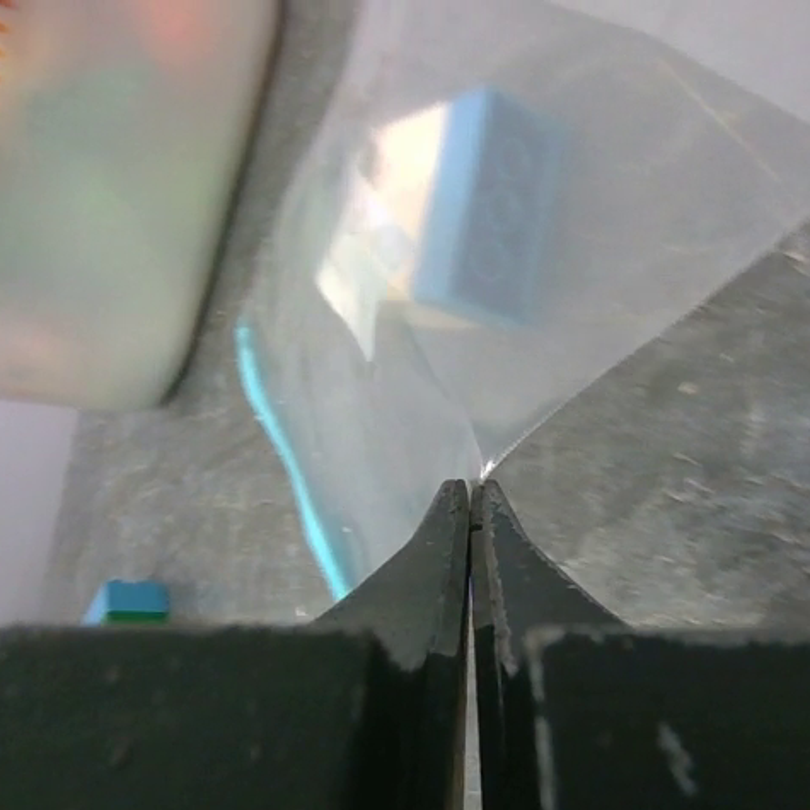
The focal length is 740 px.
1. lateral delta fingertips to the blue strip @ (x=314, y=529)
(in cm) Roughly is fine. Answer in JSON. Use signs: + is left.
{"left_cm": 6}
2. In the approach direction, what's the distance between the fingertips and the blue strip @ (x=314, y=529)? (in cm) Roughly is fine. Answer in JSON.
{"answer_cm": 7}
